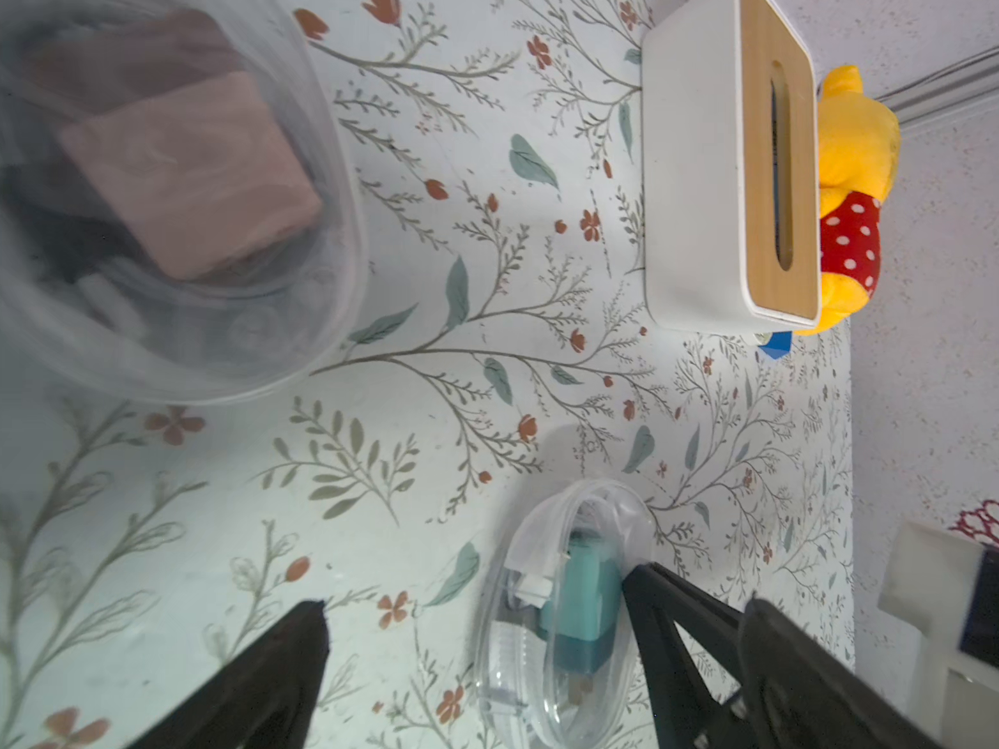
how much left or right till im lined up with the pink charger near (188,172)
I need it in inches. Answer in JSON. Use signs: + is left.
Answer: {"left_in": 3.2}
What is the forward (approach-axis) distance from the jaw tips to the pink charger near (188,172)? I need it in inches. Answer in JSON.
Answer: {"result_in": 1.7}
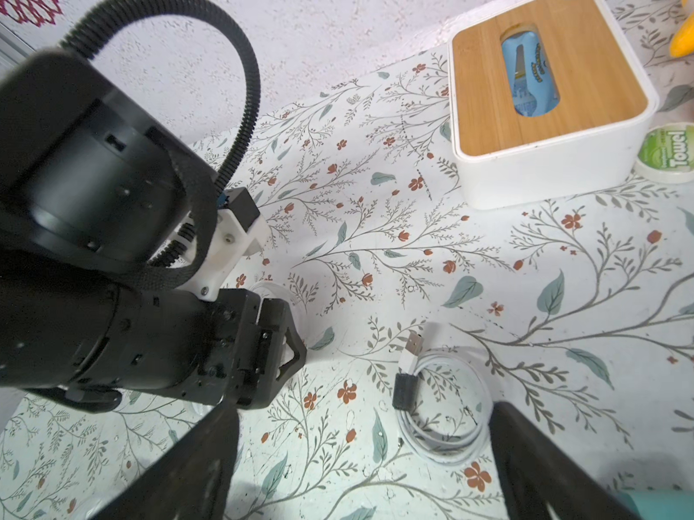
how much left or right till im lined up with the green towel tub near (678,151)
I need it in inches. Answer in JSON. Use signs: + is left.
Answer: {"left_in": -8.7}
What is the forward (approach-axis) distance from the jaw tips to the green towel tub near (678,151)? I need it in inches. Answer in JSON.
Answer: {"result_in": 6.1}
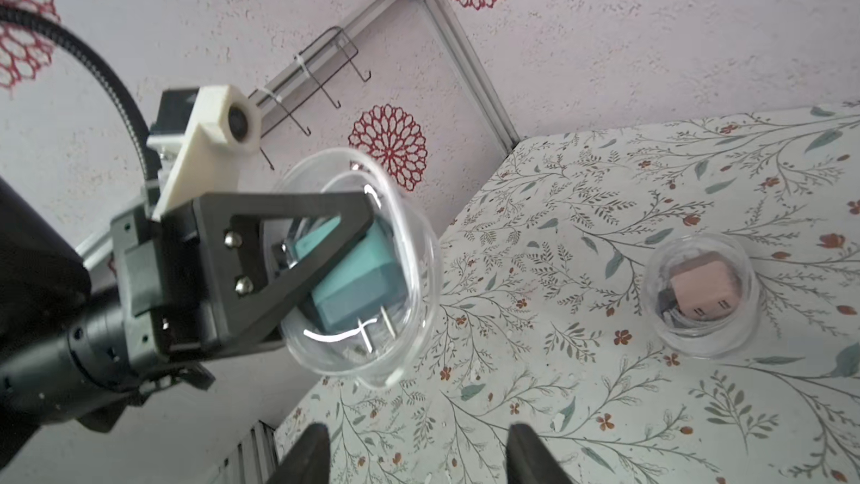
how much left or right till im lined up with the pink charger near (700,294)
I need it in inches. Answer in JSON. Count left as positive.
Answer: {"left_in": -9.4}
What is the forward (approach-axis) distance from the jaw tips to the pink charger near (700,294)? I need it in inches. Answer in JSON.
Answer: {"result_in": 7.7}
